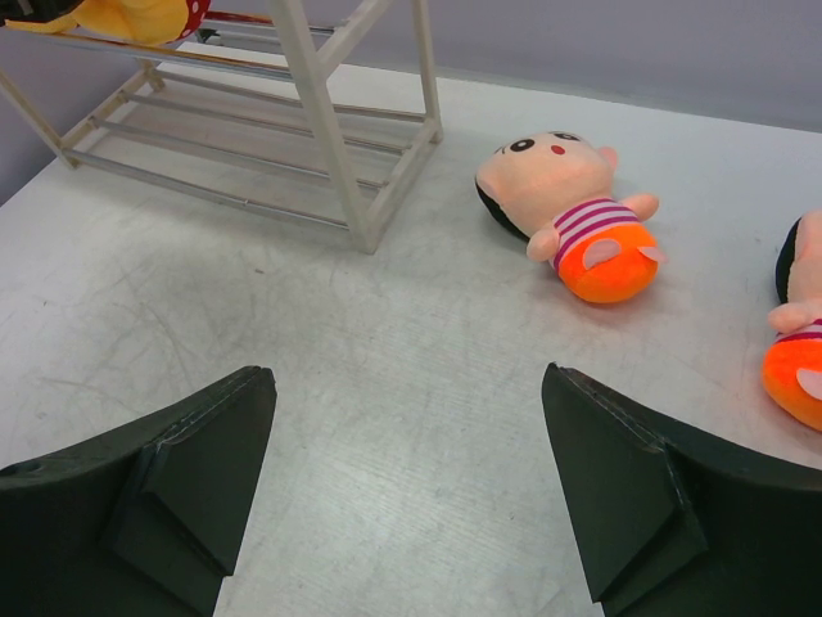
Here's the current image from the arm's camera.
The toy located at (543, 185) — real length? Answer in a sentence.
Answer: It's about 6.3 in long.
